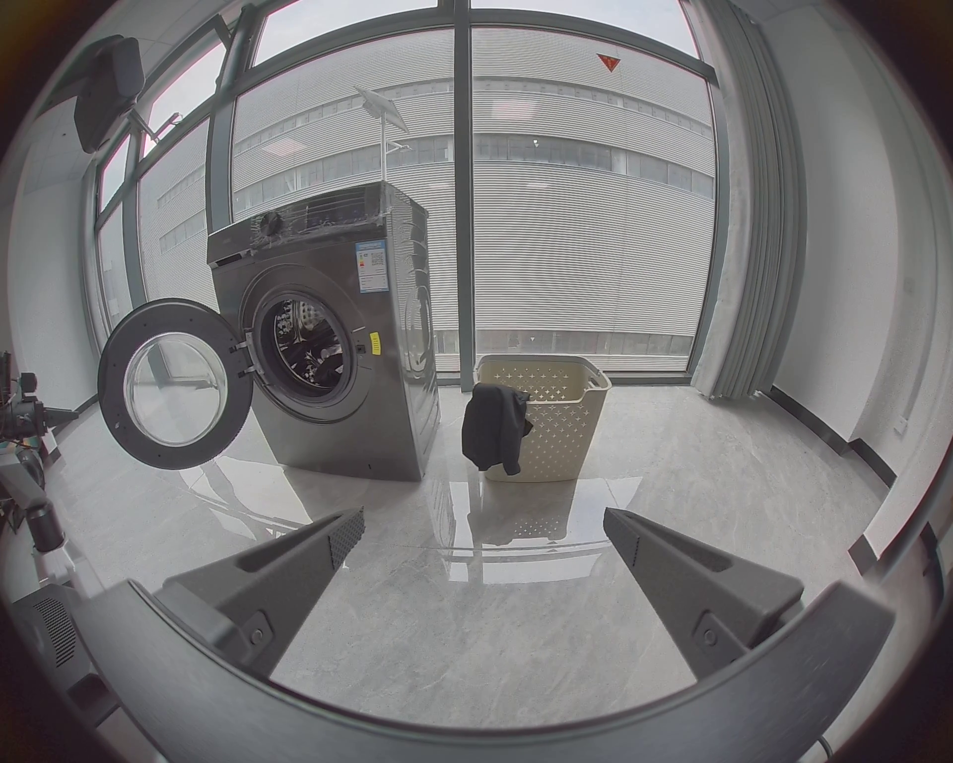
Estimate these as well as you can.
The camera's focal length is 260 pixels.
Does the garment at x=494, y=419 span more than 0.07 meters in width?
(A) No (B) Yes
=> B
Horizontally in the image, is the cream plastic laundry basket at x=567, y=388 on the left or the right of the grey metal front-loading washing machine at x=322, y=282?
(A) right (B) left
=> A
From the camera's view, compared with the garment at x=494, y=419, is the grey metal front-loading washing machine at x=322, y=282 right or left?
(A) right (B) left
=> B
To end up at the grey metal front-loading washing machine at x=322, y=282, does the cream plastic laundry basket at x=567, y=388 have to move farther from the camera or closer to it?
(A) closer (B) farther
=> A
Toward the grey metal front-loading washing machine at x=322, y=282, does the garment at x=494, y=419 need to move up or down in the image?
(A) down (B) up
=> B
